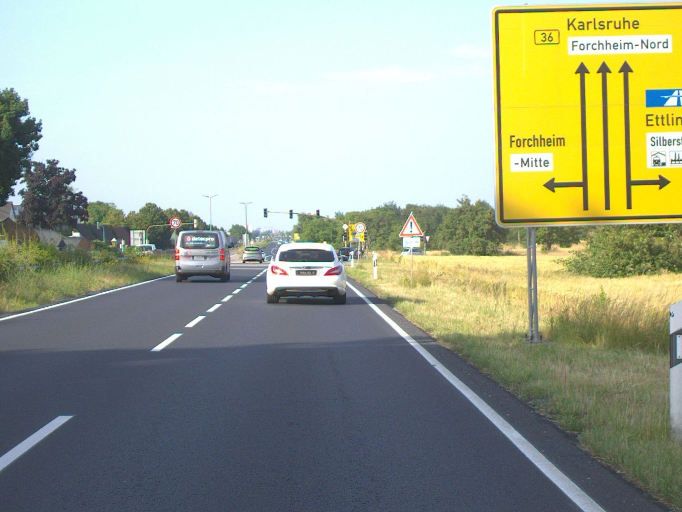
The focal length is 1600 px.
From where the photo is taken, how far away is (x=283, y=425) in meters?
12.7

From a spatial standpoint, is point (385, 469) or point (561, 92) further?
point (561, 92)

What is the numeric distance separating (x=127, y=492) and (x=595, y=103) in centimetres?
1566

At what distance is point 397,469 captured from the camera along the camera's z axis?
10.7 m

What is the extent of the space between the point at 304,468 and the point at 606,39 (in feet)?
47.7

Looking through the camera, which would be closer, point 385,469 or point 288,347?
point 385,469

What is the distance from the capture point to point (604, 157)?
2382cm

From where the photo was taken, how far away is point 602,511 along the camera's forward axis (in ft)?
29.3

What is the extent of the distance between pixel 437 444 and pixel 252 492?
7.98 feet

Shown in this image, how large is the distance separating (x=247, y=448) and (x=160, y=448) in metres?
0.62

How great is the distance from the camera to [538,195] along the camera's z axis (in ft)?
78.1

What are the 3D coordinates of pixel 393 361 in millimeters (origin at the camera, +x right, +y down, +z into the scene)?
(637, 1278, 19593)

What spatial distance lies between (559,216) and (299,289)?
519 inches

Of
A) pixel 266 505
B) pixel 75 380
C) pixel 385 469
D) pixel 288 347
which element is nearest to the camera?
pixel 266 505

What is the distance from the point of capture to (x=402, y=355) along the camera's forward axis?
20.5 meters

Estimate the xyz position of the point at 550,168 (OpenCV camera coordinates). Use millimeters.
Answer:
(3118, -1293, 23786)

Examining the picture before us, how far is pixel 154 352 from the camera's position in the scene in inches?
826

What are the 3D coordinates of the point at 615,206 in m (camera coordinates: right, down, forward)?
(4.09, -0.73, 23.81)

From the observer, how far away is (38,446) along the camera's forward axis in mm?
11579

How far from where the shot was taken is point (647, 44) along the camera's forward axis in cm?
2378

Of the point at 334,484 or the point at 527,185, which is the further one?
the point at 527,185

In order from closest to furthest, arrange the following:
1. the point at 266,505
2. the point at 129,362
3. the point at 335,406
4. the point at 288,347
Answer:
the point at 266,505 < the point at 335,406 < the point at 129,362 < the point at 288,347

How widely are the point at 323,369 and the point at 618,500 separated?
9.20 m
